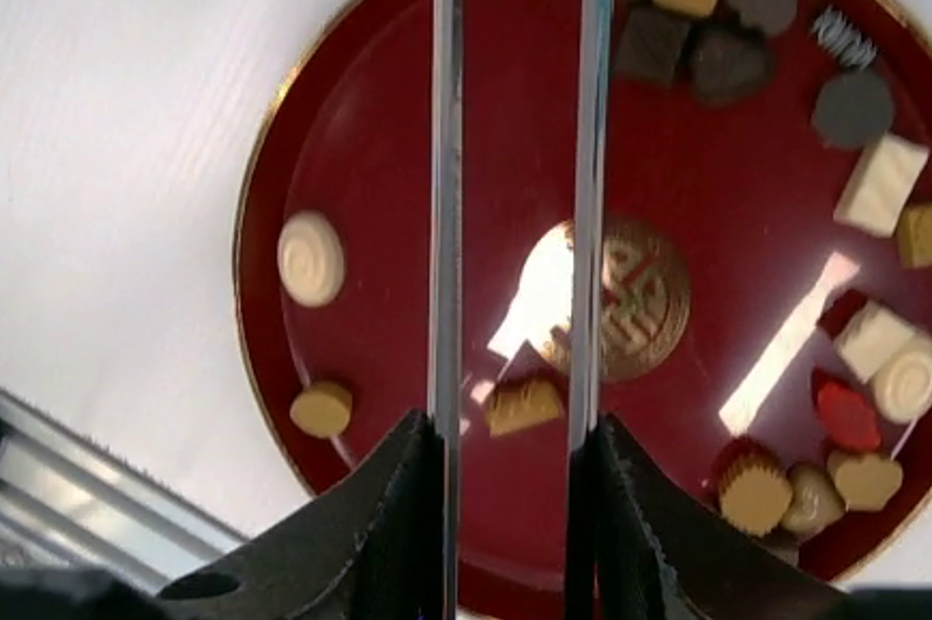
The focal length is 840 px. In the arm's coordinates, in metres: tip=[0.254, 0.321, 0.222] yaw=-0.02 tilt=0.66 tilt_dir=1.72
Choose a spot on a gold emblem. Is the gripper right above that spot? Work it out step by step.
Gold emblem: pixel (645, 301)
Going straight down, the gripper lands at: (583, 254)
Gap right in the image ≈ 0.026 m
Gap up in the image ≈ -0.017 m
Image right, in the arm's axes = (cos(yaw), sin(yaw)) = (cos(-0.02), sin(-0.02)) = (1.000, -0.020)
Image up, in the arm's axes = (-sin(yaw), cos(yaw)) = (0.020, 1.000)
Move = gap right * image right + gap up * image up = 0.026 * (1.000, -0.020) + (-0.017) * (0.020, 1.000) = (0.026, -0.018) m
New position = tip + move = (0.254, 0.321) + (0.026, -0.018) = (0.280, 0.303) m
Distance to move = sqrt(0.026^2 + (-0.018)^2) = 0.032 m
Lined up (within 0.02 m)? 0.032 >= 0.02, so no
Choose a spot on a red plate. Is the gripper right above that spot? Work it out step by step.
Red plate: pixel (735, 258)
Going straight down, the gripper lands at: (583, 254)
Gap right in the image ≈ 0.062 m
Gap up in the image ≈ 0.001 m
Image right, in the arm's axes = (cos(yaw), sin(yaw)) = (cos(-0.02), sin(-0.02)) = (1.000, -0.020)
Image up, in the arm's axes = (-sin(yaw), cos(yaw)) = (0.020, 1.000)
Move = gap right * image right + gap up * image up = 0.062 * (1.000, -0.020) + 0.001 * (0.020, 1.000) = (0.062, 0.000) m
New position = tip + move = (0.254, 0.321) + (0.062, 0.000) = (0.316, 0.321) m
Distance to move = sqrt(0.062^2 + 0.000^2) = 0.062 m
Lined up (within 0.02 m)? 0.062 >= 0.02, so no
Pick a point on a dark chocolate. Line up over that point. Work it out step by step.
Dark chocolate: pixel (855, 110)
Going straight down, the gripper lands at: (583, 254)
Gap right in the image ≈ 0.100 m
Gap up in the image ≈ 0.059 m
Image right, in the arm's axes = (cos(yaw), sin(yaw)) = (cos(-0.02), sin(-0.02)) = (1.000, -0.020)
Image up, in the arm's axes = (-sin(yaw), cos(yaw)) = (0.020, 1.000)
Move = gap right * image right + gap up * image up = 0.100 * (1.000, -0.020) + 0.059 * (0.020, 1.000) = (0.101, 0.057) m
New position = tip + move = (0.254, 0.321) + (0.101, 0.057) = (0.355, 0.378) m
Distance to move = sqrt(0.101^2 + 0.057^2) = 0.116 m
Already lined up (within 0.02 m)? 0.116 >= 0.02, so no
